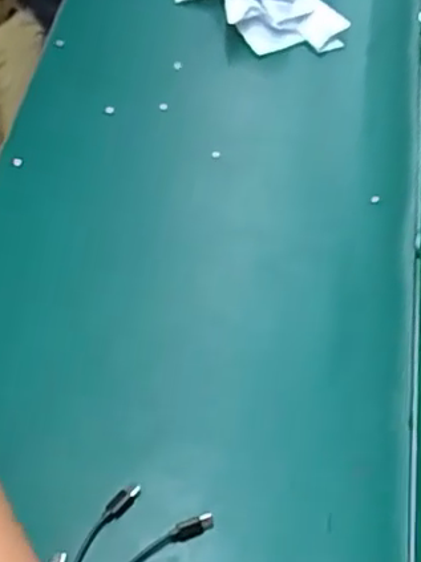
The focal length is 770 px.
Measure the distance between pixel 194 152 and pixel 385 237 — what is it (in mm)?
180

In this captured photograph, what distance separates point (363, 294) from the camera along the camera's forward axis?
0.58 meters

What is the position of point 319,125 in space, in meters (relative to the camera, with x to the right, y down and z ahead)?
(0.101, -0.142, 0.701)

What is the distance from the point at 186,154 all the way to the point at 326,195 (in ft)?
0.41

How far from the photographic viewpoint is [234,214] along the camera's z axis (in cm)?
62.3

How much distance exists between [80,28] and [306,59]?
0.21m

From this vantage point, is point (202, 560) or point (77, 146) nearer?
point (202, 560)

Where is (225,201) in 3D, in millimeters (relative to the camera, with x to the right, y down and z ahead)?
(13, -65, 631)

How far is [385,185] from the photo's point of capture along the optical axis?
2.095 ft

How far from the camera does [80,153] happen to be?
26.47 inches

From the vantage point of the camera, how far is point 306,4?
742 mm

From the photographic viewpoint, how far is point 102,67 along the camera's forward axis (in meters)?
0.72

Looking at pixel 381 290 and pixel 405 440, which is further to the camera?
pixel 381 290

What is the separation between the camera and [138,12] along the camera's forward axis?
0.77 m

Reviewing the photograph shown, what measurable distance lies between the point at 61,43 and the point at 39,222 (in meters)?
0.20

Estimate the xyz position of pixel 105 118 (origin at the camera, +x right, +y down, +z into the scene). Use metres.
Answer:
(-0.090, -0.141, 0.685)

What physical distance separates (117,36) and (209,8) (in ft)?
0.33

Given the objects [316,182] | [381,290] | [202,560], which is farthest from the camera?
[316,182]

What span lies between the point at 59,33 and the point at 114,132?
0.431 feet

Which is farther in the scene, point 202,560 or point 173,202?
point 173,202

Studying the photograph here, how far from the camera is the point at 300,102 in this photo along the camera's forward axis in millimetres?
716

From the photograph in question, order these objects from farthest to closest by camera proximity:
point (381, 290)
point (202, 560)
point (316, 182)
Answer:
1. point (316, 182)
2. point (381, 290)
3. point (202, 560)

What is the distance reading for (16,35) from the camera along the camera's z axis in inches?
64.77
